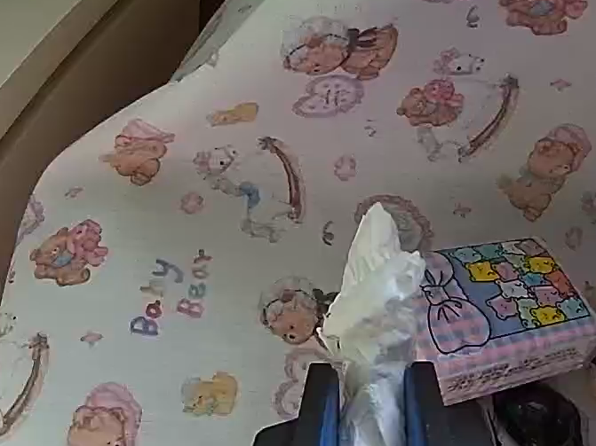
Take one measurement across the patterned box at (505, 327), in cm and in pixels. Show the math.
Actual size ≈ 5.3 cm
Opposite edges: (481, 244), (521, 383)
Apparent size = √((521 - 481)² + (383 - 244)²) = 145 px
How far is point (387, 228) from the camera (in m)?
0.139
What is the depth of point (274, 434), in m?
0.098
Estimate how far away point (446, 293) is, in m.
0.181
